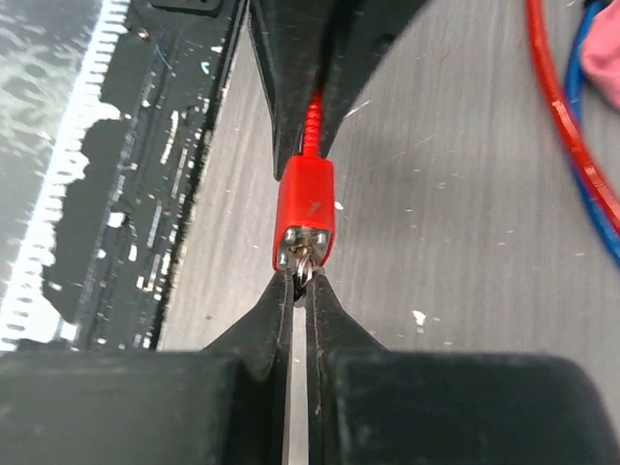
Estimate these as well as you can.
What's the difference between how far the spot at pixel [602, 90] is and how far the spot at pixel [451, 419] is from the camera? Reply in plain English. Answer: 304 mm, approximately.
From where this photo was taken, how far away is the spot at pixel [380, 180]? Reply in plain English. Answer: It's roughly 343 mm from the lens.
please estimate depth for the spot at pixel [96, 278]
Reply in plain English. Answer: Around 338 mm.
How far apart are the spot at pixel [602, 90] and the spot at pixel [451, 419] in real space, point to point? Reply in plain English. Answer: Estimated: 397 mm.
how far away is the spot at pixel [145, 217] from the camera in this shot
Reply in plain English. Answer: The camera is 349 mm from the spot at pixel [145, 217].
